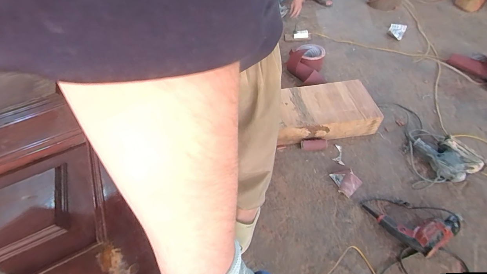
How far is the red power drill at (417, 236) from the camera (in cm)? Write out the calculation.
Edge pixels: (362, 206), (460, 219)
Actual size ≈ 36.3 cm
Size in pixels = √((460 - 362)² + (219 - 206)²) = 99 px
Focal length ≈ 250 px
Depth = focal length × actual size / size in pixels = 250 × 36.3 / 99 = 91.7 cm
